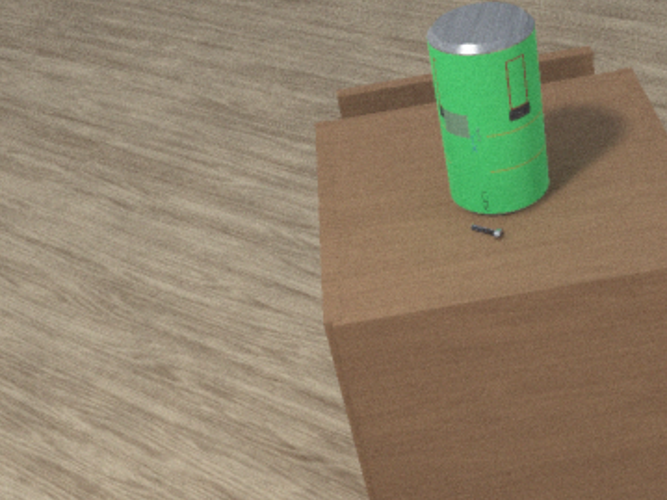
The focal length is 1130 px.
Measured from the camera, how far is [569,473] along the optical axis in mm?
750

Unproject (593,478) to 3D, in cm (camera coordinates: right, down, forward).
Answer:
(17.8, 15.7, 75.4)

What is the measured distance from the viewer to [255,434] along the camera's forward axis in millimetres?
1033

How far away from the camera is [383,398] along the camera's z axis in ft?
2.313

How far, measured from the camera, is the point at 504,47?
0.660 meters

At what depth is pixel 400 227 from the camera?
0.741 m

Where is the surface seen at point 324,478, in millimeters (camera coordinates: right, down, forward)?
(-8, 198, 970)

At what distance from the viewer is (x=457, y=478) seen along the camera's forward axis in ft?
2.457

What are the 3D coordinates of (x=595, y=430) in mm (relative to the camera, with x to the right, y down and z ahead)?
(173, 119, 728)

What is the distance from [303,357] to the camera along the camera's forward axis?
1.108 m

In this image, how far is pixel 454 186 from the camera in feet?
2.412

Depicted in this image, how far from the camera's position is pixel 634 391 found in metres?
0.709
